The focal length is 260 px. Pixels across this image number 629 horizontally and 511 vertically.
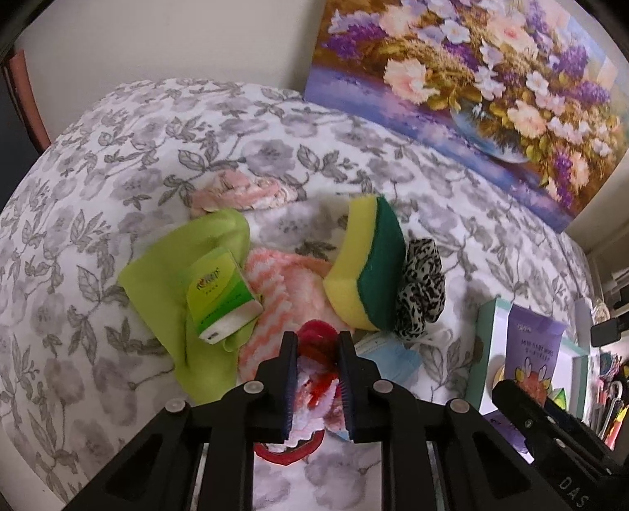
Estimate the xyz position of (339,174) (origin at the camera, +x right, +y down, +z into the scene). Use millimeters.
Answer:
(29, -98, 294)

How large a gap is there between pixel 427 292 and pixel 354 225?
0.078 meters

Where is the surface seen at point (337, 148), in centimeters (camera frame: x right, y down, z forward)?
(3.1, -14.4, 31.9)

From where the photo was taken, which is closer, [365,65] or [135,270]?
[135,270]

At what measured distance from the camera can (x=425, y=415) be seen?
0.203 feet

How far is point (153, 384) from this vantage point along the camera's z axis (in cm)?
15.9

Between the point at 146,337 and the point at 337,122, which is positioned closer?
the point at 146,337

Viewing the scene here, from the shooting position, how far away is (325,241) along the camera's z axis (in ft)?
0.811

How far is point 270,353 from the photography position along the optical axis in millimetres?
153

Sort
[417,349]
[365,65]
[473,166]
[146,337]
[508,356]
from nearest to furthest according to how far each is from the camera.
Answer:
[508,356] < [146,337] < [417,349] < [365,65] < [473,166]

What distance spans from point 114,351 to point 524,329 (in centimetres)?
32.5

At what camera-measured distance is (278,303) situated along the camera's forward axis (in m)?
0.170

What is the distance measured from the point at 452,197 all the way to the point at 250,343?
31.8cm

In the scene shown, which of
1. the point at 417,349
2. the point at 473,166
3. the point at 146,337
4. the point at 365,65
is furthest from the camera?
the point at 473,166

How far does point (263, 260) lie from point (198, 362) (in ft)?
0.312

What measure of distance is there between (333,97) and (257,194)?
0.266 meters

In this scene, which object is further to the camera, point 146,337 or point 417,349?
point 417,349

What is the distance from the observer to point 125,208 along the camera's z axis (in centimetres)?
22.9

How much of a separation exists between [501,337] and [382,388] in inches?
10.04

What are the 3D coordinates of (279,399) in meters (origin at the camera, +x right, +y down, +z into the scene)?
(-0.011, 0.045, 0.069)

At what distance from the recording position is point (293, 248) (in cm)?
23.8

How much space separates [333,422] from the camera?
0.120 meters

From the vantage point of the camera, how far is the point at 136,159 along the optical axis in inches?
10.48
